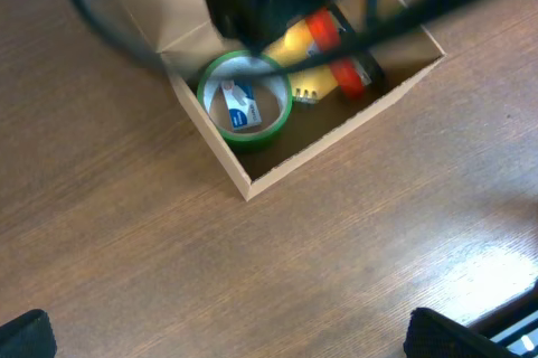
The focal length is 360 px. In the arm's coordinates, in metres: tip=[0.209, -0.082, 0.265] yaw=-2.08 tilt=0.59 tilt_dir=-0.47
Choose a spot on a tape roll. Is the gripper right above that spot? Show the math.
Tape roll: at (237, 62)
Spot straight below the gripper: (241, 268)
Gap right in the image ≈ -0.004 m
Gap up in the image ≈ 0.199 m
Image right, in the arm's axes = (cos(yaw), sin(yaw)) = (cos(-2.08), sin(-2.08)) = (-0.487, -0.873)
Image up, in the arm's axes = (-sin(yaw), cos(yaw)) = (0.873, -0.487)
Move = gap right * image right + gap up * image up = -0.004 * (-0.487, -0.873) + 0.199 * (0.873, -0.487) = (0.176, -0.093) m
Goal = tip + move = (0.209, -0.082) + (0.176, -0.093) = (0.385, -0.175) m
Length of the move = sqrt(0.176^2 + (-0.093)^2) = 0.199 m
Lined up (within 0.02 m)? 0.199 >= 0.02, so no
